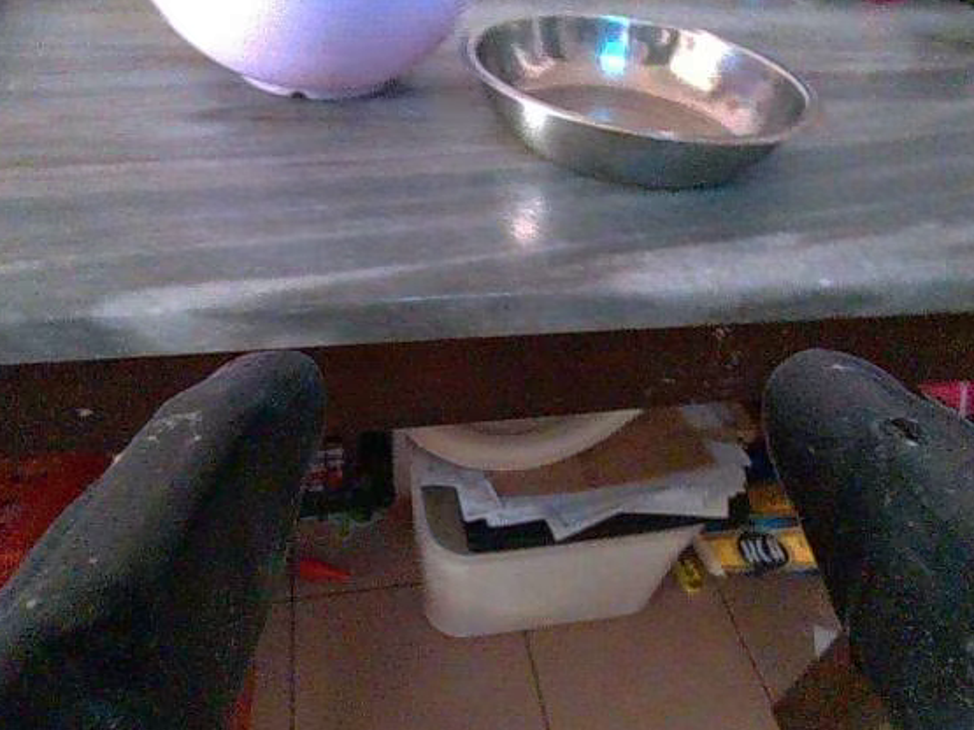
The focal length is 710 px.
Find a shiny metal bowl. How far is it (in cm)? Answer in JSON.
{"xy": [615, 97], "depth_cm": 31.1}
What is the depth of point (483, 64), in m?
0.287
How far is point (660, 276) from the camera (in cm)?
22.8
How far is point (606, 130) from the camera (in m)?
0.241
